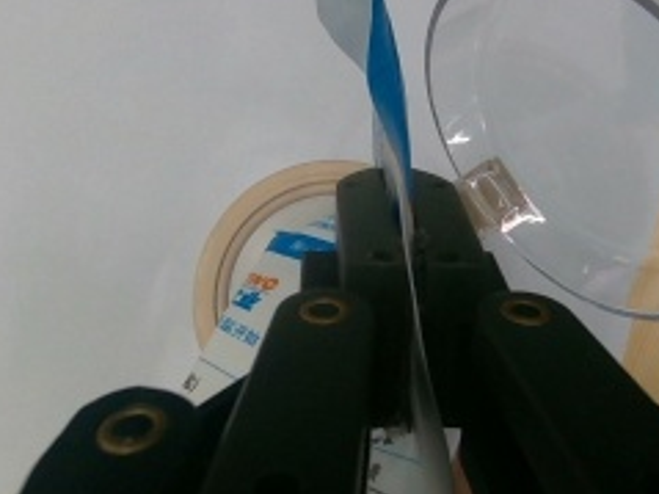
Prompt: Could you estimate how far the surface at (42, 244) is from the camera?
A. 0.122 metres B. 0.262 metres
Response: B

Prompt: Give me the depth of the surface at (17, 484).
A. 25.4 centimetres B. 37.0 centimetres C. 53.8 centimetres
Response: A

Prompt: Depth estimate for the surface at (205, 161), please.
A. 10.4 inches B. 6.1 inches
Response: A

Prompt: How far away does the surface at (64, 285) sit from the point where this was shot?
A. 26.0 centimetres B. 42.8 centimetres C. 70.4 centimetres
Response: A

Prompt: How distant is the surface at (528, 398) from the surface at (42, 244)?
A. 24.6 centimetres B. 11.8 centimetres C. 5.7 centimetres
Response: A

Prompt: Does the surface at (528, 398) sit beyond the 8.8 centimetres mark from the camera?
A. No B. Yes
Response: A

